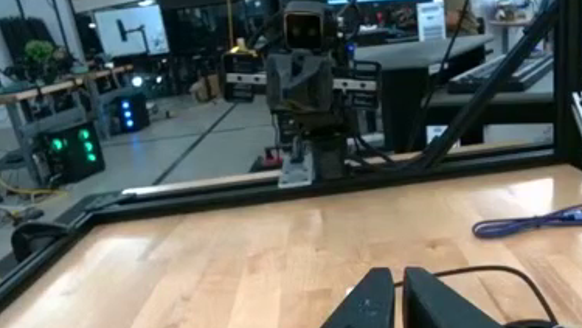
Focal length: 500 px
distance camera to the spot at pixel (17, 31) (cm) ... 541
depth of the spot at pixel (117, 8) (cm) ... 582
the spot at pixel (301, 137) / the spot at pixel (27, 185) distance (cm) ... 444
far object the spot at pixel (301, 137) vs the spot at pixel (27, 185) ... spot at pixel (27, 185)
